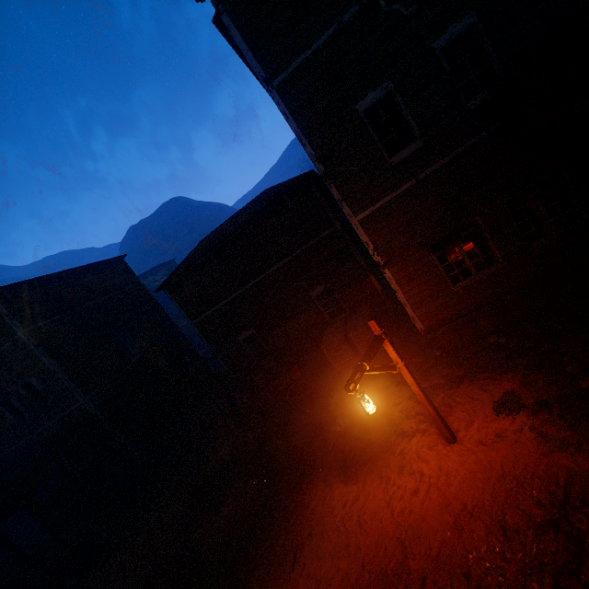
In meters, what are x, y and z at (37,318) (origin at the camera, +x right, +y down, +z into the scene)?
(-11.97, 1.13, 13.70)

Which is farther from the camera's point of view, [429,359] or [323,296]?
[323,296]

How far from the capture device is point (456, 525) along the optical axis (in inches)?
202

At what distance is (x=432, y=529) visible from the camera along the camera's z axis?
529 centimetres

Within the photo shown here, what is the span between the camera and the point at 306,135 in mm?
7719

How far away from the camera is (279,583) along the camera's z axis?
20.0 ft

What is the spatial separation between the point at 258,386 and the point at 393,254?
698 centimetres

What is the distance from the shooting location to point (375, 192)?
7.86m

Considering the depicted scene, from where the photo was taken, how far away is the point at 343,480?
7.37 metres

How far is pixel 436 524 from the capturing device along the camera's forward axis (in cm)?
532

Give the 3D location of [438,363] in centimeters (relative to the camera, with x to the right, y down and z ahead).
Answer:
(433, 209, 885)

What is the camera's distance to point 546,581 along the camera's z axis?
13.0ft

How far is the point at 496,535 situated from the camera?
4.68 metres

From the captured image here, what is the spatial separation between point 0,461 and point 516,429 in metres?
23.9

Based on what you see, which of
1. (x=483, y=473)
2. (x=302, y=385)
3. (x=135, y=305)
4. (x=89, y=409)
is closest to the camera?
(x=483, y=473)

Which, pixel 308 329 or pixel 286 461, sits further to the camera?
pixel 308 329

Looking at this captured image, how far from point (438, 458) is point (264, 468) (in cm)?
573

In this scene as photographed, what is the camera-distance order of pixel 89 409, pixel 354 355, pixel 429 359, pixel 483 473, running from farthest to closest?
pixel 89 409 > pixel 354 355 > pixel 429 359 > pixel 483 473

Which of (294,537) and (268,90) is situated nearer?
(294,537)

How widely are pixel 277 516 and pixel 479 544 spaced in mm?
4846

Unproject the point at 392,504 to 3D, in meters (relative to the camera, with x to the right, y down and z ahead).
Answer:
(2.03, 4.35, 6.09)

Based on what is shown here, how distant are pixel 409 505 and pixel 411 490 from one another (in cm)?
33

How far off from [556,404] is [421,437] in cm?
278
